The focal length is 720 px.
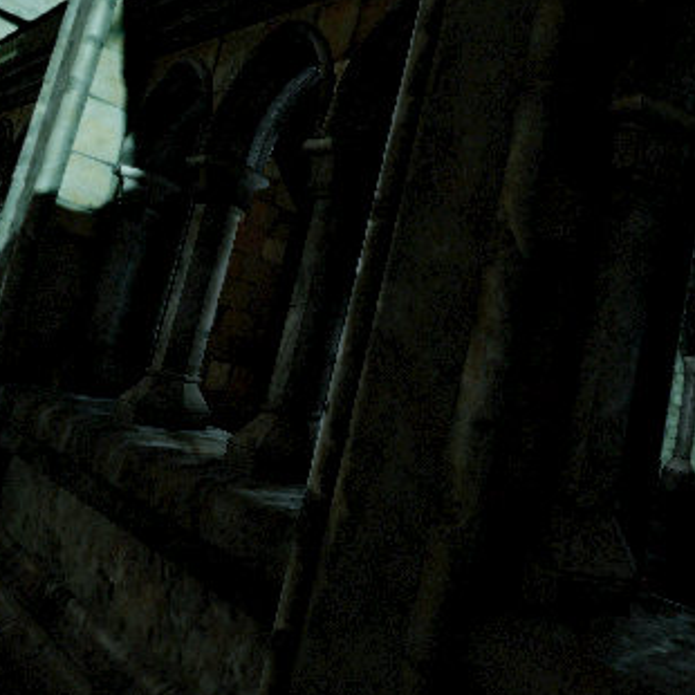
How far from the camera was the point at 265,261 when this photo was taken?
41.3ft

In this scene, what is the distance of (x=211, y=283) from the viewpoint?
354cm

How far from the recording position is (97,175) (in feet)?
13.7

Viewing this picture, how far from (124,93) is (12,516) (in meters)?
2.30

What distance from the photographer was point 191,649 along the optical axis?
2.54 meters

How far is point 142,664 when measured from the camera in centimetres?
272

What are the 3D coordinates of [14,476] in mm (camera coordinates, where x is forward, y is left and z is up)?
(4063, 1631, -622)

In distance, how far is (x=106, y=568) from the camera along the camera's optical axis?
10.2ft

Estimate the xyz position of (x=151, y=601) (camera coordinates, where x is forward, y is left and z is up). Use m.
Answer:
(2.79, 0.66, -0.88)

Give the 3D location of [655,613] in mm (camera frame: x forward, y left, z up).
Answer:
(1747, -771, -655)

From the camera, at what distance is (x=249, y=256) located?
12387 mm

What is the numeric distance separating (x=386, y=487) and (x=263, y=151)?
241 centimetres

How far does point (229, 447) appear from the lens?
109 inches

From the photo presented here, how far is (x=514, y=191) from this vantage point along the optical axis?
147 cm
